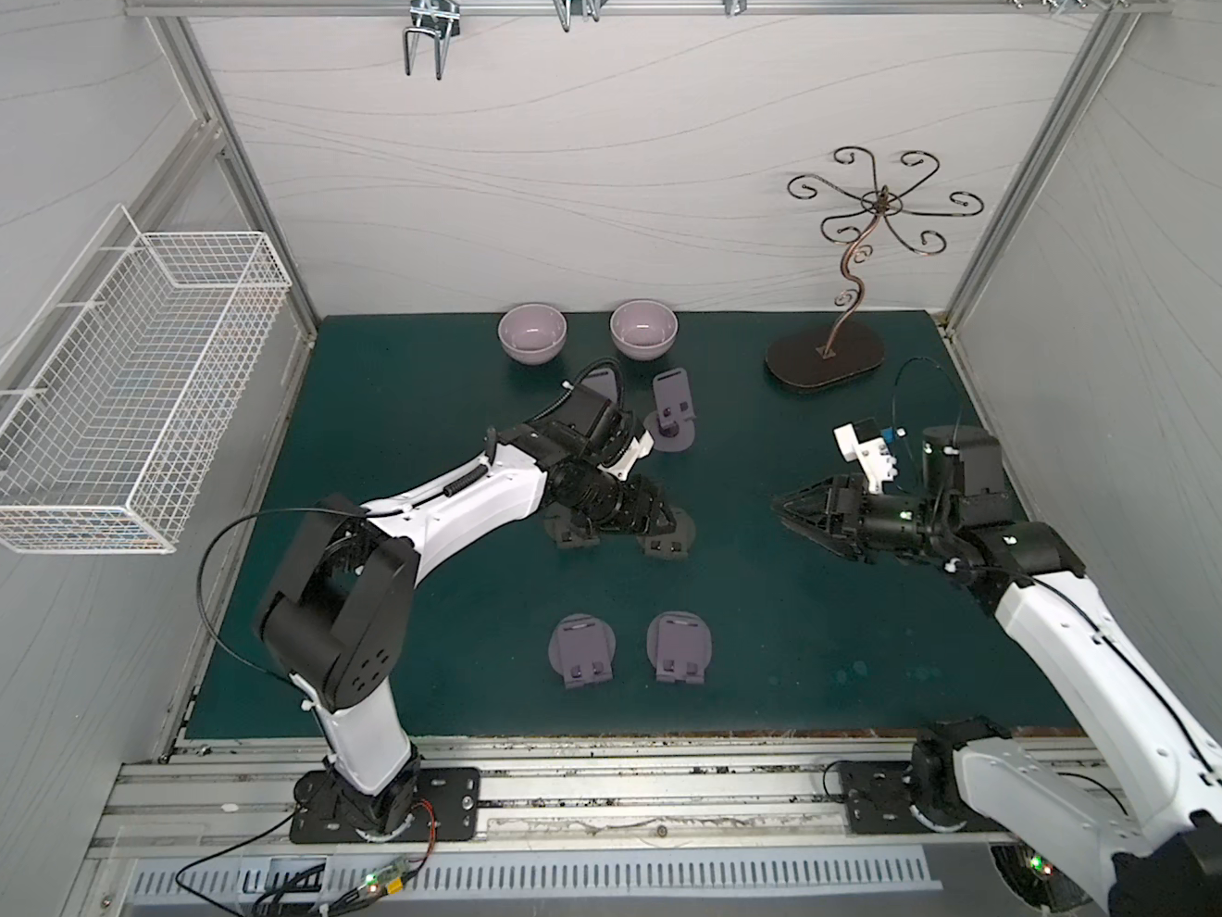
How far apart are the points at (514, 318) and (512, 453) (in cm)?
54.3
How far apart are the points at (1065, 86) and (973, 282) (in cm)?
34.0
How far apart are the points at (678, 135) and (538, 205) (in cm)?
24.8
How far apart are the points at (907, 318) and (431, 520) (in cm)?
103.5
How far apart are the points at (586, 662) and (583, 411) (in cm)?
33.3
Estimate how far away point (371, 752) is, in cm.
59.8
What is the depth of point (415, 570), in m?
0.486
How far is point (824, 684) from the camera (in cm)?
83.8
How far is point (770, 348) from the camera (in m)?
1.175
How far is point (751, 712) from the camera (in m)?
0.818
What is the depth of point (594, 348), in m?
1.157
